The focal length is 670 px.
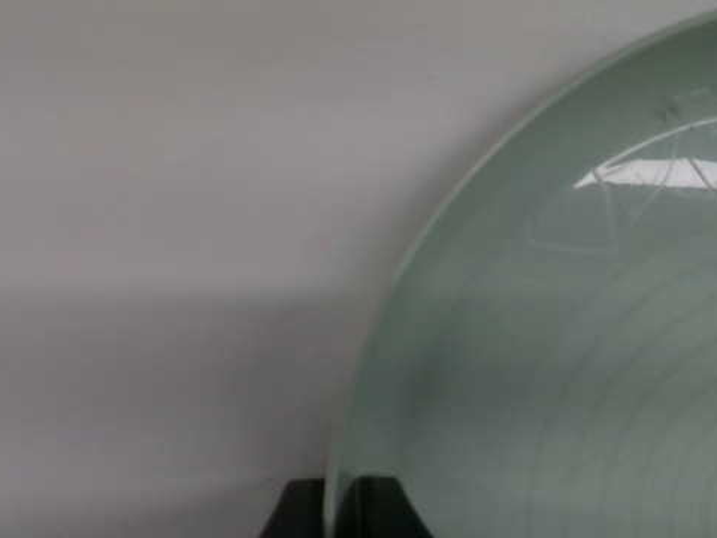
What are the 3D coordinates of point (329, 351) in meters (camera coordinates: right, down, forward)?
(-0.005, 0.014, 0.116)

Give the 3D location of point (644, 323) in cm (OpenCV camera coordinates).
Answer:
(4.9, 0.9, 11.6)

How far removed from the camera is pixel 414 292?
0.372 feet

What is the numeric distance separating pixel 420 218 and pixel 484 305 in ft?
0.060

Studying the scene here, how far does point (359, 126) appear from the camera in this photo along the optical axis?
110 millimetres

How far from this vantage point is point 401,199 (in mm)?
112

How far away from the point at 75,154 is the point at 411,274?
2.27 inches

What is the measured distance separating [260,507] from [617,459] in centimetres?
6.3

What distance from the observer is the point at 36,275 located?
0.371 ft

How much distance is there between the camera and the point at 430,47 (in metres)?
0.109

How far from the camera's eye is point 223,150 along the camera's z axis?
11.0cm

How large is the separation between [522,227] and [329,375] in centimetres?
4.1

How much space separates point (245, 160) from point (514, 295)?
50 mm

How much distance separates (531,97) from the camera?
10.9 cm

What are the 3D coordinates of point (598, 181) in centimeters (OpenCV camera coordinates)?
(4.0, -1.5, 11.4)

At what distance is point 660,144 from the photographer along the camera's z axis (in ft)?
0.373

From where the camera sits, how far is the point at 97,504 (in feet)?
0.391

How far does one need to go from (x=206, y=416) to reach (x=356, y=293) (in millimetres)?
33
